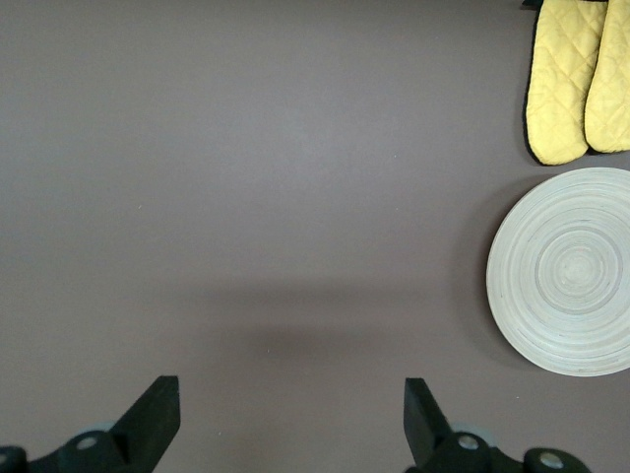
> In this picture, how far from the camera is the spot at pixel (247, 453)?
22.9 inches.
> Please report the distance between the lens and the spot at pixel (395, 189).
21.6 inches.
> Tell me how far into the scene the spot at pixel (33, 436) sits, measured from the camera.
22.6 inches.
